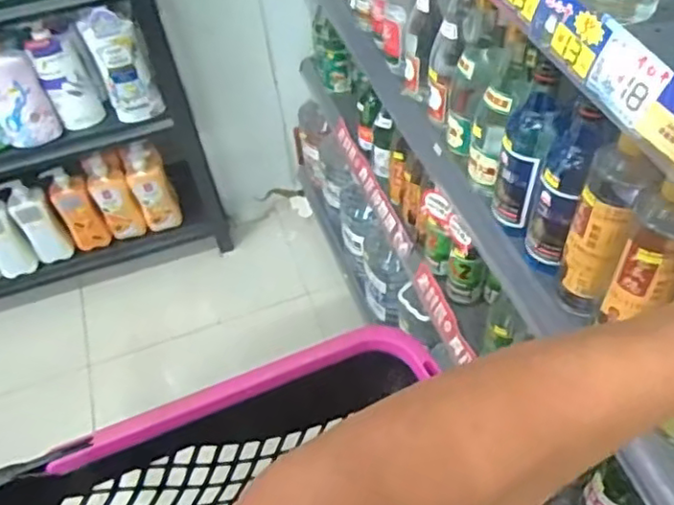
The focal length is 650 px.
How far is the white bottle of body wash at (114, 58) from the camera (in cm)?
140.4
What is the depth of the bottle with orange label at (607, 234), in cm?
66.2
